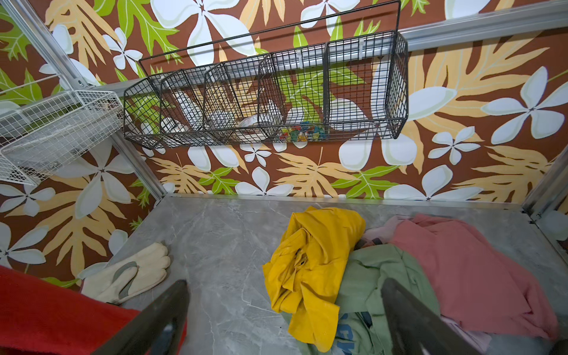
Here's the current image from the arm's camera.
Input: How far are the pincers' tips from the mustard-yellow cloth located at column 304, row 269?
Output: 12.0in
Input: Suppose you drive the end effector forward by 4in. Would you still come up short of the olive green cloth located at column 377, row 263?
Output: yes
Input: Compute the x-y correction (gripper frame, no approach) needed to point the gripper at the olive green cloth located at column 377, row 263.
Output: 6.9in to the right, then 8.3in down
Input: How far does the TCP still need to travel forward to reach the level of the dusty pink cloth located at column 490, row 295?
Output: 5.8in
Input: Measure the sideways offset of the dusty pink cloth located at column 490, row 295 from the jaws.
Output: 13.6in to the right
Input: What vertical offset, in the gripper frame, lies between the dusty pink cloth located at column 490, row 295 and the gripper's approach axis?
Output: 8.9in down
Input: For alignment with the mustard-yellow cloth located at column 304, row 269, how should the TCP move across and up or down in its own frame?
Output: 1.7in to the right, then 8.9in down
